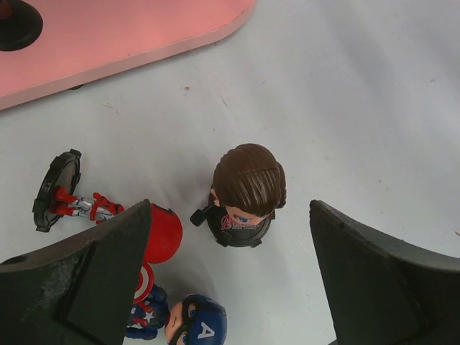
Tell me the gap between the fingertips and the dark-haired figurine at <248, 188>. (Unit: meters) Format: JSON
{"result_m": 0.015}
